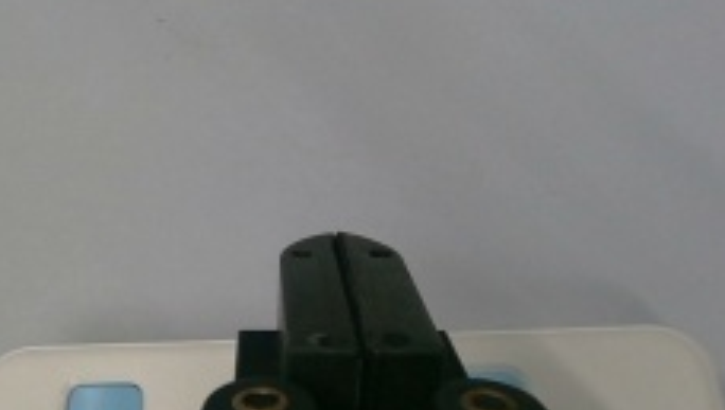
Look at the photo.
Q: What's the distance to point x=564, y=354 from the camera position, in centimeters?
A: 15.5 cm
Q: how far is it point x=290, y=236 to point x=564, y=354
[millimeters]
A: 79 mm
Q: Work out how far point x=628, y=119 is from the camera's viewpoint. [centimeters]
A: 21.0 cm
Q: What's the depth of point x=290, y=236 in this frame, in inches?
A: 7.7 in
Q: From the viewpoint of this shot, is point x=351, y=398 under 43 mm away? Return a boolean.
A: false
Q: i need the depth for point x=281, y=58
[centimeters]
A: 22.1 cm
